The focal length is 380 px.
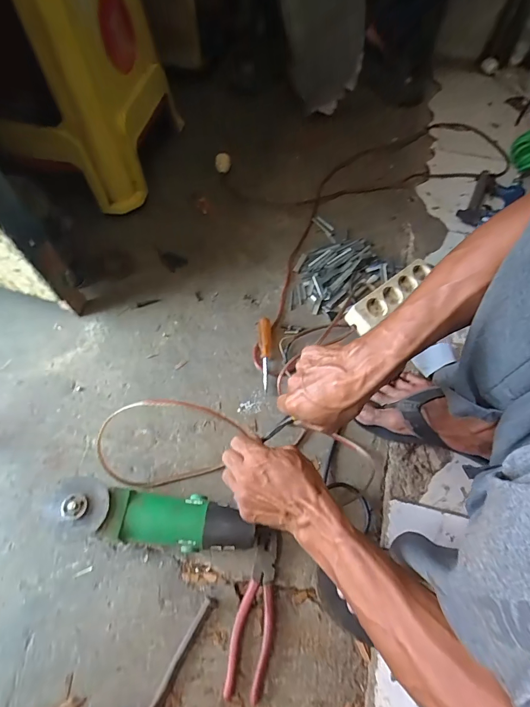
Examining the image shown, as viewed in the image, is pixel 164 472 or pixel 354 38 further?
pixel 354 38

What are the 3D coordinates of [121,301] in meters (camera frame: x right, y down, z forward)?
(-0.272, -0.100, 0.717)

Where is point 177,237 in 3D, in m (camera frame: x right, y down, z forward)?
(-0.182, -0.242, 0.783)

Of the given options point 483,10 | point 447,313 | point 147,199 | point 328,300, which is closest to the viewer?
point 447,313

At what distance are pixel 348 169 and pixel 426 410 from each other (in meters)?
0.651

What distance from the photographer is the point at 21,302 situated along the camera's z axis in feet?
2.291

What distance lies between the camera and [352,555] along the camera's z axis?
13.68 inches

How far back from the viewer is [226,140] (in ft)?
3.534

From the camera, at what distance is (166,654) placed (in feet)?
1.526

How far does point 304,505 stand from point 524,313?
0.875 feet

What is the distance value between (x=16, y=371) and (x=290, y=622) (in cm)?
57.2

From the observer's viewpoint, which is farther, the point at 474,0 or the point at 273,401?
the point at 474,0

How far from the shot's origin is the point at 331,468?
59.0 cm

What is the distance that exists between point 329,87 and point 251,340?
0.851 m

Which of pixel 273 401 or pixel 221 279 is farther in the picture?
pixel 221 279

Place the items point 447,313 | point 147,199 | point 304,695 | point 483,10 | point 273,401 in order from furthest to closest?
point 483,10 > point 147,199 > point 273,401 > point 304,695 > point 447,313

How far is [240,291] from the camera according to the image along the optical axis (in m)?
0.737

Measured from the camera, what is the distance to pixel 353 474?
58.8cm

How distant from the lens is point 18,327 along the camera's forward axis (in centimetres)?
67.6

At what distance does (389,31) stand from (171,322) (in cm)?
111.8

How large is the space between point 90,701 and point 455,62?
174.2 cm

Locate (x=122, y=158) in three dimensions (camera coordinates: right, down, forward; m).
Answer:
(-0.274, -0.377, 0.728)

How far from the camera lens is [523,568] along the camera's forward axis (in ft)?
0.519
